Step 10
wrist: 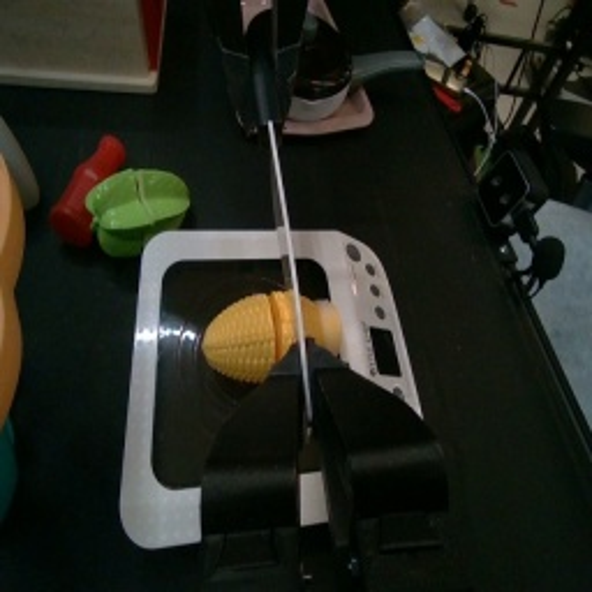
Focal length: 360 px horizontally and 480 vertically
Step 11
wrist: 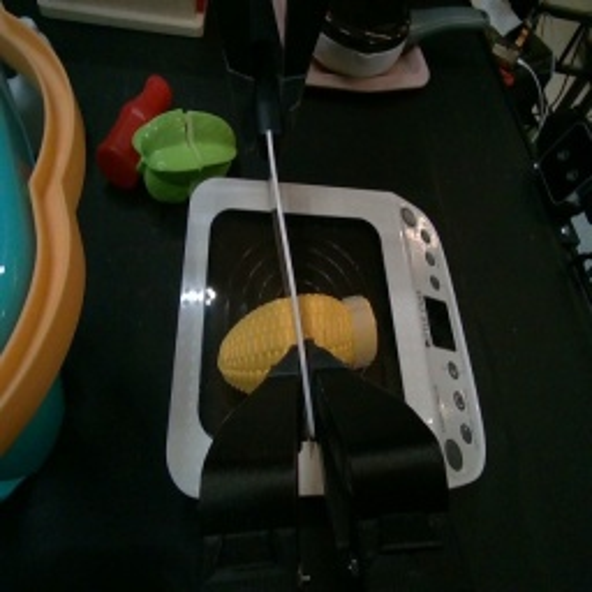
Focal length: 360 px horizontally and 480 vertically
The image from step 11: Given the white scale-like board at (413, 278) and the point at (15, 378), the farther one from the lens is the white scale-like board at (413, 278).
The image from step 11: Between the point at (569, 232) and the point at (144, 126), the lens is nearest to the point at (144, 126).
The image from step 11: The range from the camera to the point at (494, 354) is 22.3 cm.
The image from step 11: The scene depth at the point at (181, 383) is 17.5 cm.
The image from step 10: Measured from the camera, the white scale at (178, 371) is 20.2 cm away.
